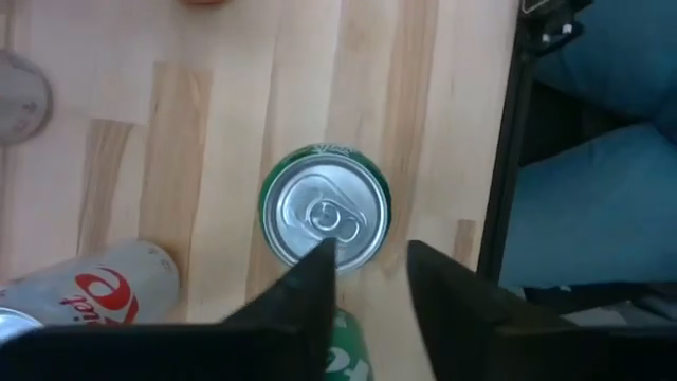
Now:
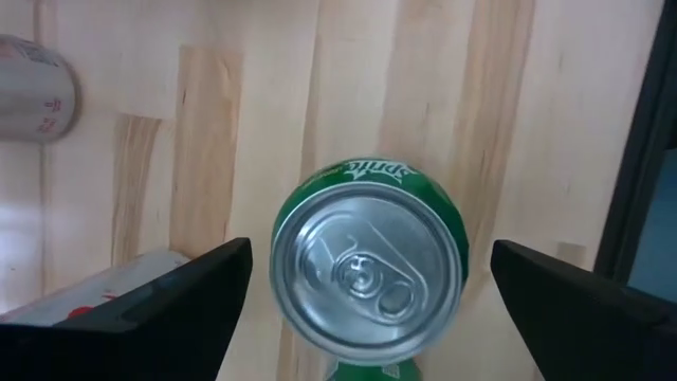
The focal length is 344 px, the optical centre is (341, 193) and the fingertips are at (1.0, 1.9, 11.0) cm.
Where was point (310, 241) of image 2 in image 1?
[290, 195]
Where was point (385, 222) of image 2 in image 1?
[340, 180]
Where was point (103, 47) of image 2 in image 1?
[78, 58]
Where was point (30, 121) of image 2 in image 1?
[8, 121]
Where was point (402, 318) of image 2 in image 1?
[351, 242]
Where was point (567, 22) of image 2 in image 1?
[455, 63]
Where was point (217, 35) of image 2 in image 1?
[188, 53]
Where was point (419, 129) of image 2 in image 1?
[355, 136]
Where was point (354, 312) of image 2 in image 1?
[320, 240]
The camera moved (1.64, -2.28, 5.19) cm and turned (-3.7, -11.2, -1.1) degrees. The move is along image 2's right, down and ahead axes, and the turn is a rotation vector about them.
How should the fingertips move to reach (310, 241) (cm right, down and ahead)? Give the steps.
Same point in image 1: (290, 195)
Lens distortion: small
Corrected for the turn = (290, 195) rotated by (3.7, 11.2, 1.1) degrees = (358, 172)
Shift in y = 172 - 241 = -69 px
Pixels from centre = 172 - 193 = -21 px
Depth = (focal length * move down - pixels from centre * move ahead) / shift = (344 * (-2.28) - (-21) * 5.19) / (-69) = (-784.32 - (-108.99)) / (-69) = -675.33 / (-69) = 9.8 cm
Right of the camera = (x - centre x) * depth / focal length = (310 - 341) * 9.8 / 344 = -0.9 cm
Down from the camera = (y - centre y) * depth / focal length = (241 - 193) * 9.8 / 344 = 1.4 cm
From the fingertips = (right, down, depth) - fingertips = (-0.9, 1.4, 9.8) - (1.0, 1.9, 11.0) = (-1.9, -0.5, -1.2) cm
Would closing now pinch that exact spot? yes
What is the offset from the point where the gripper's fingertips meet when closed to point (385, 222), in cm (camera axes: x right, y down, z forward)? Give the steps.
Same point in image 1: (340, 180)
Lens distortion: small
Corrected for the turn = (340, 180) rotated by (3.7, 11.2, 1.1) degrees = (409, 158)
Shift in y = 158 - 222 = -64 px
Pixels from centre = 158 - 193 = -35 px
Depth = (focal length * move down - pixels from centre * move ahead) / shift = (344 * (-2.28) - (-35) * 5.19) / (-64) = (-784.32 - (-181.65)) / (-64) = -602.67 / (-64) = 9.4 cm
Right of the camera = (x - centre x) * depth / focal length = (385 - 341) * 9.4 / 344 = 1.2 cm
Down from the camera = (y - centre y) * depth / focal length = (222 - 193) * 9.4 / 344 = 0.8 cm
From the fingertips = (right, down, depth) - fingertips = (1.2, 0.8, 9.4) - (1.0, 1.9, 11.0) = (0.2, -1.1, -1.6) cm
Would closing now pinch that exact spot? maybe
